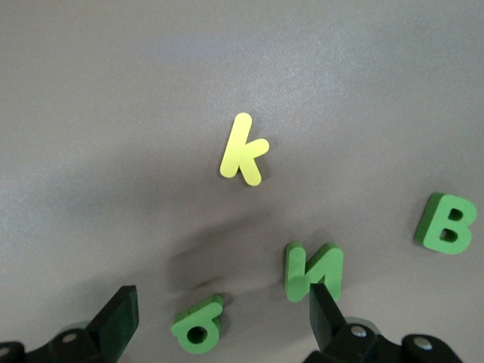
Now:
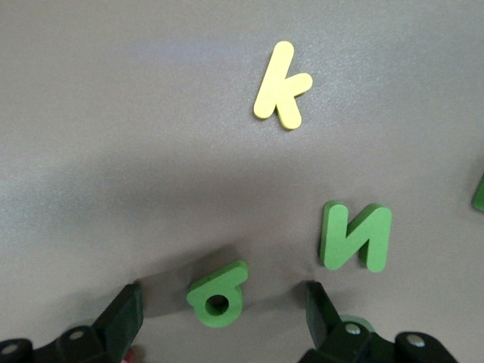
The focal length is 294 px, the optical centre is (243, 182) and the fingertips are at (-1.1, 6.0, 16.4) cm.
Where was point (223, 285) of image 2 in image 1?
[202, 318]
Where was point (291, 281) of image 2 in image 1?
[260, 316]
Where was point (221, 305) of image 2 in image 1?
[201, 334]
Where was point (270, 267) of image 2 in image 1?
[242, 301]
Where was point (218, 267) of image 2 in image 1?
[197, 302]
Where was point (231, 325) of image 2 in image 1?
[210, 352]
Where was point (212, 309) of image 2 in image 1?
[193, 338]
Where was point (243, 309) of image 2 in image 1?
[220, 339]
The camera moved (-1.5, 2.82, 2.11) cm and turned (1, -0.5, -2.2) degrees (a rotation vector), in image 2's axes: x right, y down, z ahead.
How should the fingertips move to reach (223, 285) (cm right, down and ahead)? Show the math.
In image 1: (202, 318)
Lens distortion: small
With the camera's turn undone = (202, 318) rotated by (-1, 0.5, 2.2) degrees = (199, 322)
Shift in y = 322 - 285 = 37 px
Pixels from centre = 322 - 182 = 140 px
Depth = (focal length · move down - pixels from centre · move ahead) / shift = (294 · 2.82 - 140 · 2.11) / 37 = (829.08 - 295.4) / 37 = 533.68 / 37 = 14.4 cm
Right of the camera = (x - centre x) · depth / focal length = (223 - 243) · 14.4 / 294 = -1.0 cm
Down from the camera = (y - centre y) · depth / focal length = (285 - 182) · 14.4 / 294 = 5.0 cm
Offset = (right, down, depth) - fingertips = (-1.0, 5.0, 14.4) - (-1.1, 6.0, 16.4) = (0.1, -1.0, -2.0) cm
Between the fingers? maybe
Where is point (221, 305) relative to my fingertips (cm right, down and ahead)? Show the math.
In image 1: (201, 334)
Lens distortion: small
With the camera's turn undone = (201, 334) rotated by (-1, 0.5, 2.2) degrees = (197, 339)
Shift in y = 339 - 305 = 34 px
Pixels from centre = 339 - 182 = 157 px
Depth = (focal length · move down - pixels from centre · move ahead) / shift = (294 · 2.82 - 157 · 2.11) / 34 = (829.08 - 331.27) / 34 = 497.81 / 34 = 14.6 cm
Right of the camera = (x - centre x) · depth / focal length = (221 - 243) · 14.6 / 294 = -1.1 cm
Down from the camera = (y - centre y) · depth / focal length = (305 - 182) · 14.6 / 294 = 6.1 cm
Offset = (right, down, depth) - fingertips = (-1.1, 6.1, 14.6) - (-1.1, 6.0, 16.4) = (0.0, 0.1, -1.8) cm
Between the fingers? yes
